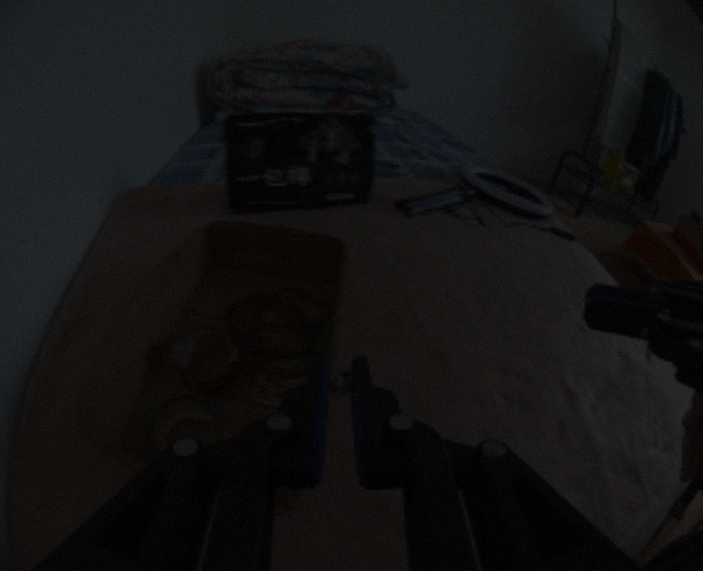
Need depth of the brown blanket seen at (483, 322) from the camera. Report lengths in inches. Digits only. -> 12.9
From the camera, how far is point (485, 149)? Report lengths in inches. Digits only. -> 66.4
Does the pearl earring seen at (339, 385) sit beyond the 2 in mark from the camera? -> Yes
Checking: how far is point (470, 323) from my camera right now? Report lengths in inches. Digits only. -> 12.8
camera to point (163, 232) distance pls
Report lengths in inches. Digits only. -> 15.0
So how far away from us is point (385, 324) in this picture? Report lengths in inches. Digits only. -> 12.2
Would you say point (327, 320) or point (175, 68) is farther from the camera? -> point (175, 68)
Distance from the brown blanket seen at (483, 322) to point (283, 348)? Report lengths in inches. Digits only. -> 8.8
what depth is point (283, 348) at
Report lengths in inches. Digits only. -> 10.5
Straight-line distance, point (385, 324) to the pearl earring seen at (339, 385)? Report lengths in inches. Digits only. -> 7.2
